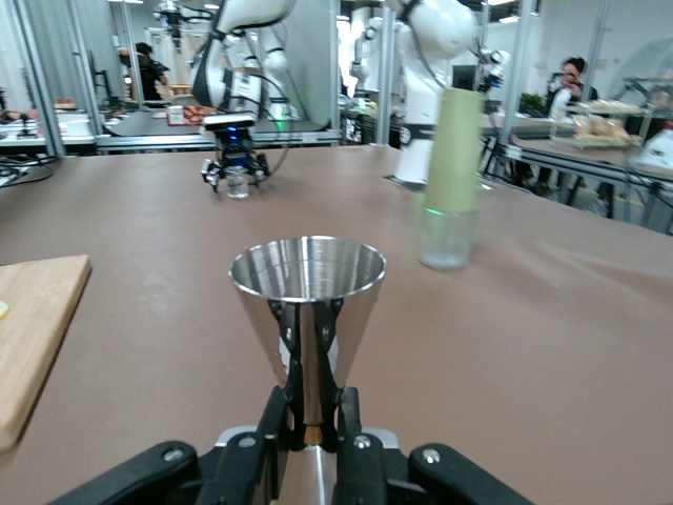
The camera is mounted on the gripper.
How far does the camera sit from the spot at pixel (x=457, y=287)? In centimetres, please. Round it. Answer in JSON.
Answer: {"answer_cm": 52}
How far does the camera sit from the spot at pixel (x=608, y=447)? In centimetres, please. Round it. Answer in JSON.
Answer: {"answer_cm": 29}
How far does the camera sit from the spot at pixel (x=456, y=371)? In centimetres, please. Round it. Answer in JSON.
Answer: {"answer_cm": 37}
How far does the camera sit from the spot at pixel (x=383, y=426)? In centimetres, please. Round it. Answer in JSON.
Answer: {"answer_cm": 31}
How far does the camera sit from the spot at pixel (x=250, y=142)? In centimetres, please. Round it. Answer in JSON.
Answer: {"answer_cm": 92}
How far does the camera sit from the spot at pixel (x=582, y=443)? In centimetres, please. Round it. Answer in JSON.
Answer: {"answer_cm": 30}
